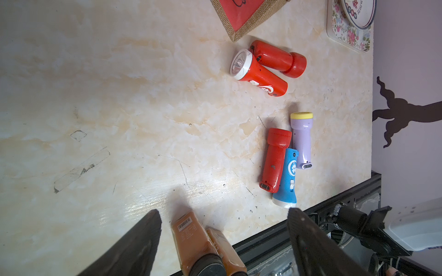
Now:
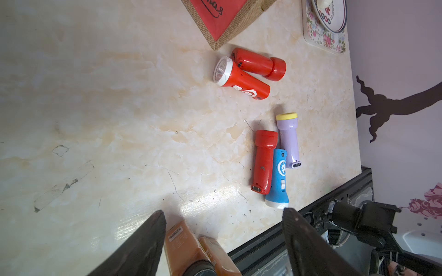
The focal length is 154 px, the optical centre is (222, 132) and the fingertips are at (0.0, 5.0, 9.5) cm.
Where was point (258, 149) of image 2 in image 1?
[270, 147]
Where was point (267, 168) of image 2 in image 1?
[277, 167]
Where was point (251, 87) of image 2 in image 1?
[268, 83]
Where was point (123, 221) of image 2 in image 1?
[135, 207]
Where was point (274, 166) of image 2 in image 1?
[284, 165]
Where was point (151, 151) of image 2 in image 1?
[164, 142]
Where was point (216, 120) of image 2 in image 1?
[230, 114]
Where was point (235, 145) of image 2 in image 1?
[247, 141]
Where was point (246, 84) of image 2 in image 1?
[264, 79]
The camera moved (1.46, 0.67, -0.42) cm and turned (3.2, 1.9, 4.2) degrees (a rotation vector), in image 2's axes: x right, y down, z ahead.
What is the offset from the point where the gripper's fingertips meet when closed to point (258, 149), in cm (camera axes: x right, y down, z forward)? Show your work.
In image 1: (270, 147)
Lens distortion: small
With the camera's turn undone = (270, 147) rotated by (-3.2, -1.9, -4.2) degrees = (266, 152)
Disparity in x = 266 - 258 = 8 px, too small to triangulate
Depth by eye ≈ 32.4 cm
Right of the camera ≈ 7.5 cm
Down from the camera ≈ 3.3 cm
Offset = (right, down, depth) - fingertips = (7.5, 3.3, 32.4) - (0.0, 5.0, 9.5) = (7.5, -1.7, 22.9) cm
Is that point where the fingertips would close? no
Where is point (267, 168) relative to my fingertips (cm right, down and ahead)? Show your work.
In image 1: (277, 167)
Lens distortion: small
With the camera's turn undone = (277, 167) rotated by (-3.2, -1.9, -4.2) degrees = (275, 172)
Disparity in x = 275 - 267 = 8 px, too small to triangulate
Depth by eye ≈ 31.0 cm
Right of the camera ≈ 8.9 cm
Down from the camera ≈ 6.7 cm
Offset = (right, down, depth) - fingertips = (8.9, 6.7, 31.0) - (0.0, 5.0, 9.5) = (8.9, 1.7, 21.5) cm
Is that point where the fingertips would close? no
